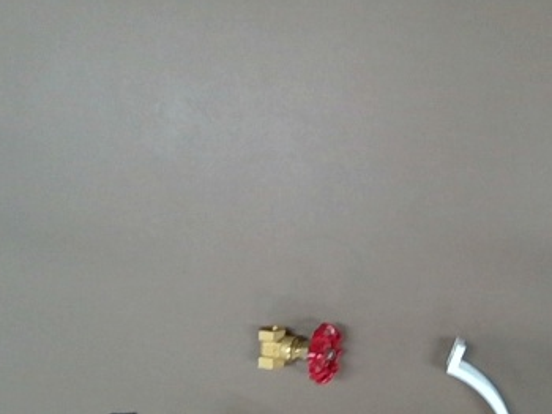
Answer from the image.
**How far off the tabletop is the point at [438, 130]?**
roughly 0mm

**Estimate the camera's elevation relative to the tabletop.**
roughly 546mm

